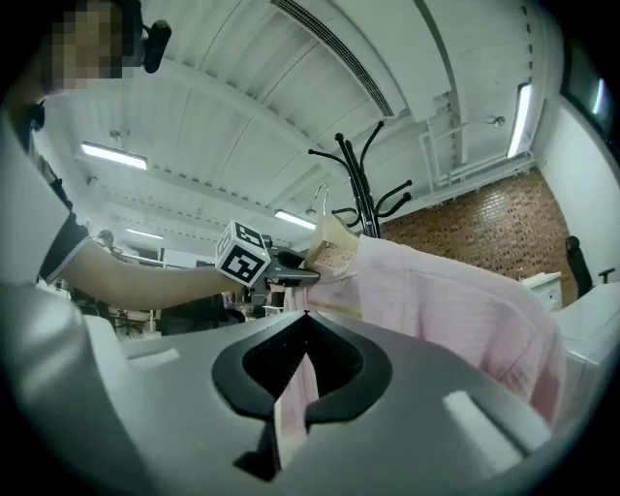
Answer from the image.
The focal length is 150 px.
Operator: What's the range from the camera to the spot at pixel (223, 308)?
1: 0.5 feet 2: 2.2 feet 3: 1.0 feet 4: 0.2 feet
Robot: 2
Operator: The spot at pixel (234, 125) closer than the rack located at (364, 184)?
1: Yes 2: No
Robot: 2
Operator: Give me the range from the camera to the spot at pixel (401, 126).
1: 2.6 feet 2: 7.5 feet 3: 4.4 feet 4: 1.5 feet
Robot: 3
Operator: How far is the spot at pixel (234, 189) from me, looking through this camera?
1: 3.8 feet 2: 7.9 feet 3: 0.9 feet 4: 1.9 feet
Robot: 2
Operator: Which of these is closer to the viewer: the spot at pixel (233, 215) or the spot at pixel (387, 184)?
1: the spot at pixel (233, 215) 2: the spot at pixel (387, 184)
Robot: 2
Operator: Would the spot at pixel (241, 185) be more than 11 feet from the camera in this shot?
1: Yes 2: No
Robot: 2
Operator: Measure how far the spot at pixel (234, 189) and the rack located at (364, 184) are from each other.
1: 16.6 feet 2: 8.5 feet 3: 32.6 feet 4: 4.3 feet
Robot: 2
